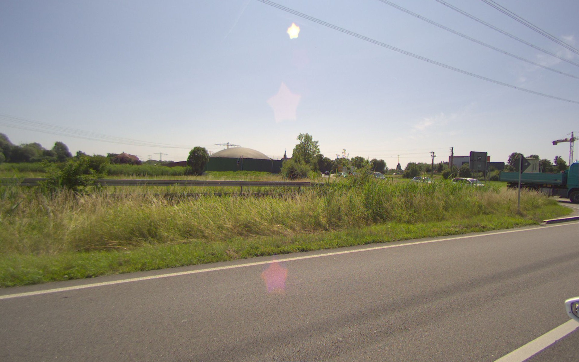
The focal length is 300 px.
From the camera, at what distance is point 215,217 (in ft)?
27.3

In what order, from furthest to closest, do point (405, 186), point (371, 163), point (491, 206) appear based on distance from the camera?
point (371, 163) > point (491, 206) > point (405, 186)

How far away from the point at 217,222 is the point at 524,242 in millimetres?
8136

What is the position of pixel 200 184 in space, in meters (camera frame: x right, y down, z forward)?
(-4.96, 0.06, 16.20)

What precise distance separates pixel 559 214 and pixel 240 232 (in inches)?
587

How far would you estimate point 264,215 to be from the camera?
9.02m

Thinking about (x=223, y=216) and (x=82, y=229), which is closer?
(x=82, y=229)

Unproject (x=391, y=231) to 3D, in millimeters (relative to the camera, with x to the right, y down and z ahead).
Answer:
(2842, 1320, 8473)

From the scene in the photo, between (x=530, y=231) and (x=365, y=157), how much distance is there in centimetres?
1559

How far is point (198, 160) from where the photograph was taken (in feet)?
258

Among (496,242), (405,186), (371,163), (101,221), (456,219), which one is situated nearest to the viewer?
(101,221)

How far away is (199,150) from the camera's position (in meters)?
78.1

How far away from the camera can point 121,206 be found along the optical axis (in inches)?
298

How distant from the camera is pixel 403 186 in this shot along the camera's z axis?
42.3ft

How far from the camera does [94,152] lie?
68.2 metres

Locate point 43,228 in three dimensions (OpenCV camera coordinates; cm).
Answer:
(-521, 91, 623)

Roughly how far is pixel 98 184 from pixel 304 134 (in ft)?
208

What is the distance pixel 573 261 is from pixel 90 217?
1032cm

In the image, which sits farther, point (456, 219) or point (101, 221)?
point (456, 219)

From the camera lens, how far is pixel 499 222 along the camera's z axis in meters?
10.9

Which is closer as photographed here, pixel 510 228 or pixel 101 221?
pixel 101 221

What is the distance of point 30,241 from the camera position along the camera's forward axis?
609cm

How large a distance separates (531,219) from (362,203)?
709 centimetres
